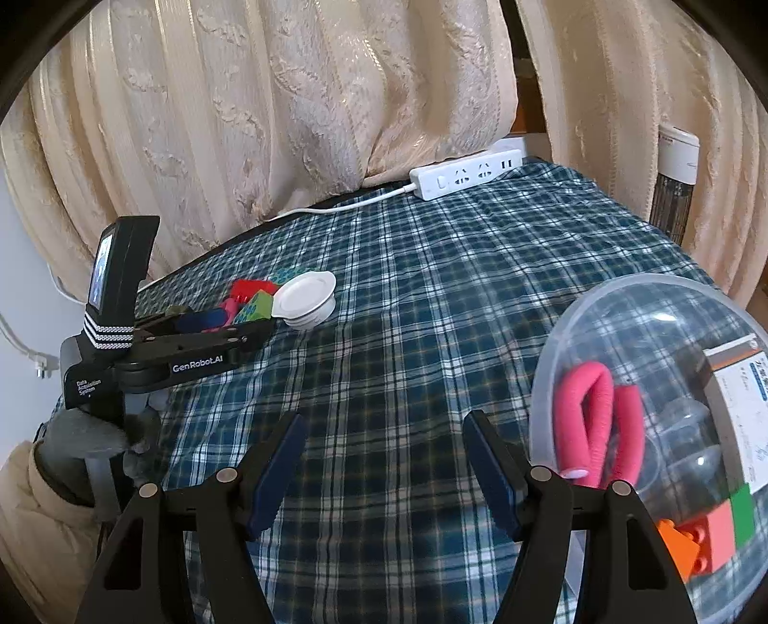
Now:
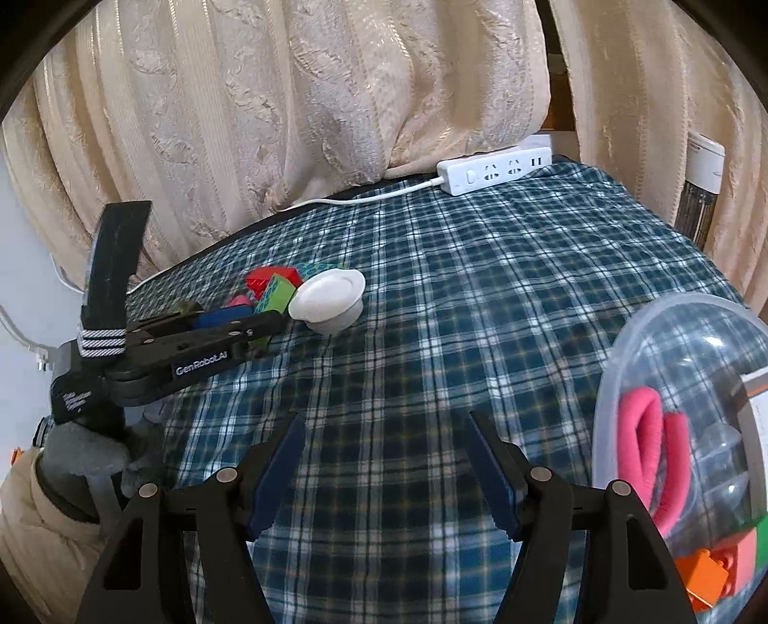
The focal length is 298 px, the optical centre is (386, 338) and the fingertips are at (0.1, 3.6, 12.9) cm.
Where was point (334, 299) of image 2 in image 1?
[309, 297]
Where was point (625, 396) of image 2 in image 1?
[569, 370]
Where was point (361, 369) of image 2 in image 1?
[330, 357]
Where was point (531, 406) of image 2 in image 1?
[480, 383]
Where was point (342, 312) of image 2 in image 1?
[315, 308]
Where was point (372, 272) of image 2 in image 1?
[345, 274]
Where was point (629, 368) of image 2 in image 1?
[580, 347]
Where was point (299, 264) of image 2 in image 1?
[281, 270]
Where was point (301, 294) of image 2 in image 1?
[280, 295]
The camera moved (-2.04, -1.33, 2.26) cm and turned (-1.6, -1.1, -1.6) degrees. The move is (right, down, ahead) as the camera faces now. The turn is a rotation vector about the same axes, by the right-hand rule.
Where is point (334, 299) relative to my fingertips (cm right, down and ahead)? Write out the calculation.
Match in image 1: (309, 297)
Lens distortion: too large to triangulate
Depth by eye ≈ 22.8 cm
Right of the camera = (x - centre x) · depth / focal length = (334 - 386) · 22.8 / 298 = -4.0 cm
Down from the camera = (y - centre y) · depth / focal length = (299 - 338) · 22.8 / 298 = -3.0 cm
From the fingertips = (right, down, depth) - fingertips = (-4.0, -3.0, 22.8) - (0.1, 3.6, 12.9) = (-4.1, -6.6, 9.9) cm
Would the fingertips close on that exact spot? no
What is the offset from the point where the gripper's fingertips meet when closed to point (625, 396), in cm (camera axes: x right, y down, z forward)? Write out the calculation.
Match in image 1: (569, 370)
Lens distortion: too large to triangulate
Depth by eye ≈ 11.1 cm
Right of the camera ≈ 12.0 cm
Down from the camera ≈ 2.9 cm
From the fingertips = (right, down, depth) - fingertips = (12.0, 2.9, 11.1) - (0.1, 3.6, 12.9) = (11.9, -0.7, -1.8) cm
Would the fingertips close on that exact spot? no
